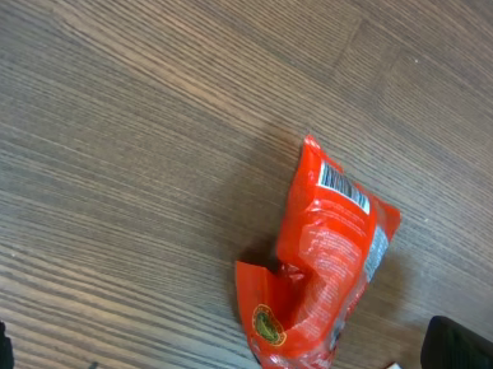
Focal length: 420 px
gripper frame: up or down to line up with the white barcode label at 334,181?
It's down in the gripper's frame.
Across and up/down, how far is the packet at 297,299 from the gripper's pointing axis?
Shift 4.9 cm right and 9.7 cm down.
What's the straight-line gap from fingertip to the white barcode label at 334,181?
The gap is 17.6 cm.
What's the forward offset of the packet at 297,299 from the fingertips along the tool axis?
The packet at 297,299 is 12.8 cm ahead.
